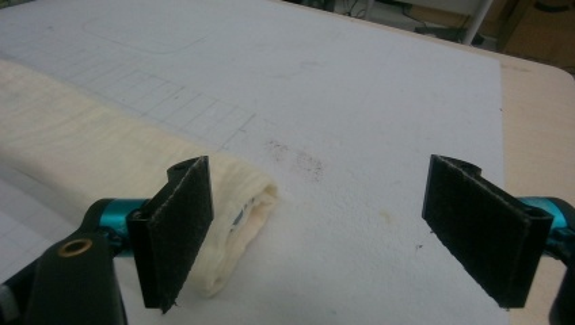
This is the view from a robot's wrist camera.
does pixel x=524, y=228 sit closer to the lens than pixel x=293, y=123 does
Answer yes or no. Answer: yes
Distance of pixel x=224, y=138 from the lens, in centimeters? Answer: approximately 22.8 cm
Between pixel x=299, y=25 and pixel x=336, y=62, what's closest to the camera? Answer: pixel x=336, y=62
